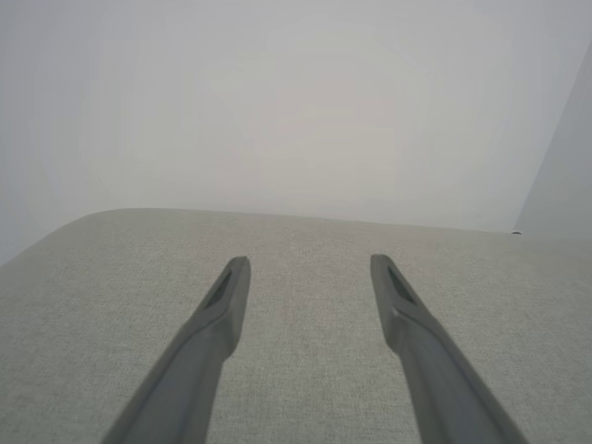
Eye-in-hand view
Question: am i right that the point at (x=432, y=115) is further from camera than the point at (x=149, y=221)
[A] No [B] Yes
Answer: B

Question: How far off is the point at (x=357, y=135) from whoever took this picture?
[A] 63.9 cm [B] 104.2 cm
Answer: A

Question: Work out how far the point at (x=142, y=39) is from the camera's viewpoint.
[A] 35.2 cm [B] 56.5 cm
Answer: B

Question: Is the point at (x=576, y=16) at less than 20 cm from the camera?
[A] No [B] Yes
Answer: A

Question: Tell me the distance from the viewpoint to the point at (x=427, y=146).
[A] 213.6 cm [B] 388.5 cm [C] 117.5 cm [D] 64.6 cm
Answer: D

